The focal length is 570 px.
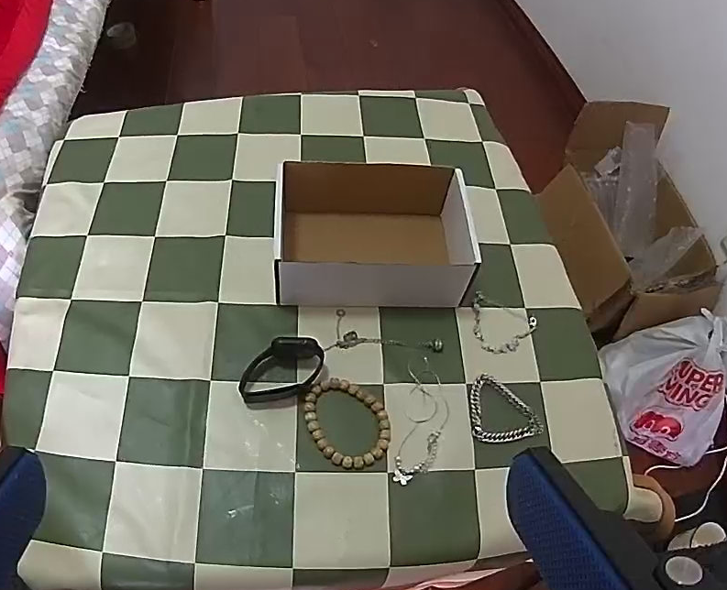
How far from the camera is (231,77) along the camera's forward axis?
4.685 feet

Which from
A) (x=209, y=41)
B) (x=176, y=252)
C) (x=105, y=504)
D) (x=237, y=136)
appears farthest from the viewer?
(x=209, y=41)

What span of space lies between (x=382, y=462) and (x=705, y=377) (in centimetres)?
64.6

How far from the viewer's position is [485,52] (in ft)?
5.344

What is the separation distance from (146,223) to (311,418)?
0.925 ft

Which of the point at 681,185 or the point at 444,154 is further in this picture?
the point at 681,185

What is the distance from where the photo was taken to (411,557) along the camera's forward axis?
42.1 cm

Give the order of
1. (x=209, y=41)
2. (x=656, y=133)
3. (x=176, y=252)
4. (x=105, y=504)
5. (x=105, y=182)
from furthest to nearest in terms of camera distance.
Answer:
(x=209, y=41) → (x=656, y=133) → (x=105, y=182) → (x=176, y=252) → (x=105, y=504)

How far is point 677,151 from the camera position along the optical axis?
42.21 inches

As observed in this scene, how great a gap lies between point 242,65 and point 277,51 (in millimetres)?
122

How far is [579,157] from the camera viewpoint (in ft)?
3.643

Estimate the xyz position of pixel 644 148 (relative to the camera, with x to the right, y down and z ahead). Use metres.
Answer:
(0.608, -0.301, 1.068)

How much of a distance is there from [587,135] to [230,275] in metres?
0.844

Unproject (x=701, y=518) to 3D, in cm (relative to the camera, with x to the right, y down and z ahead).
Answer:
(66.0, 41.5, 87.1)

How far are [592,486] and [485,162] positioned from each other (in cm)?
39.9

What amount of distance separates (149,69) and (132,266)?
44.98 inches

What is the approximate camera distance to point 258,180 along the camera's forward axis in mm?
619

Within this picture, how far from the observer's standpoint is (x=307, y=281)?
0.503 m

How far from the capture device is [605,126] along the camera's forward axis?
105.1 cm

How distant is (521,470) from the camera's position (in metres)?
0.113

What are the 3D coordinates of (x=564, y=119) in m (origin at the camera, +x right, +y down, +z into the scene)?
(0.589, -0.492, 1.492)

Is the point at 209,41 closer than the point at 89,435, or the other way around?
the point at 89,435
